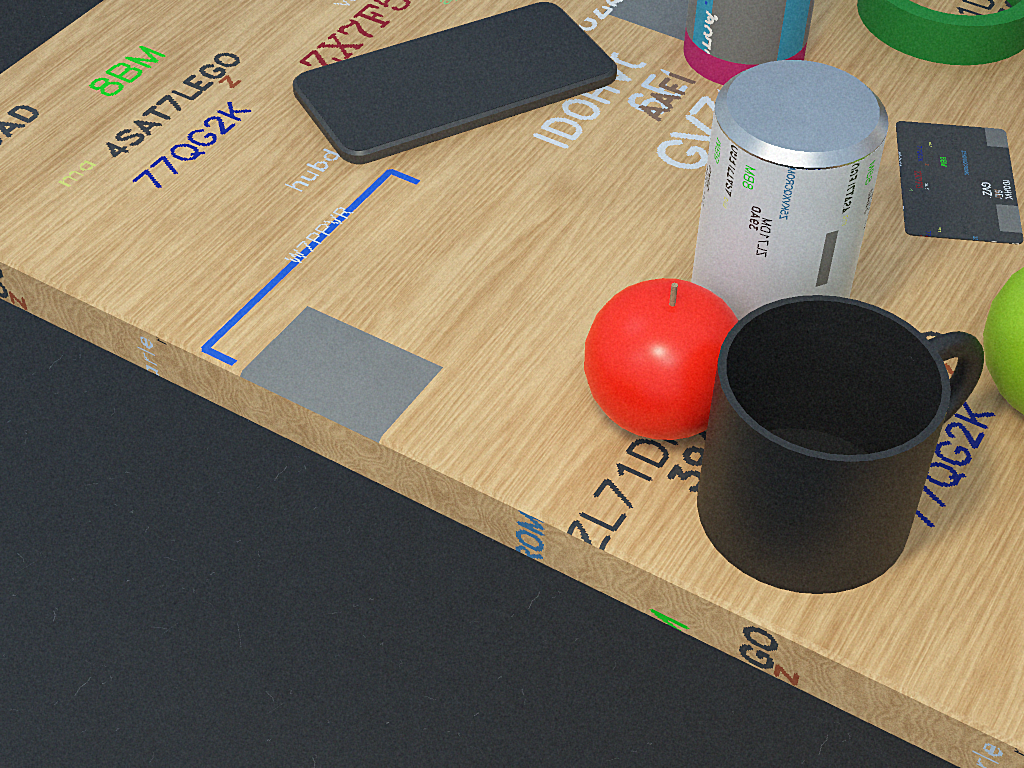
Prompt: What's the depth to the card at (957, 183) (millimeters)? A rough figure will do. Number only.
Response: 789

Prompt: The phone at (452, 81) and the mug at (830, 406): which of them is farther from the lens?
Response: phone

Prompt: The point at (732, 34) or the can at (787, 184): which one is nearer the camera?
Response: can at (787, 184)

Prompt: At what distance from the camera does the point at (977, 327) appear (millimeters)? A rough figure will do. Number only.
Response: 722

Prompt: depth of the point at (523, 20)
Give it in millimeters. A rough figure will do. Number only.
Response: 863

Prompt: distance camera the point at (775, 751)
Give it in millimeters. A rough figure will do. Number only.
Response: 1426

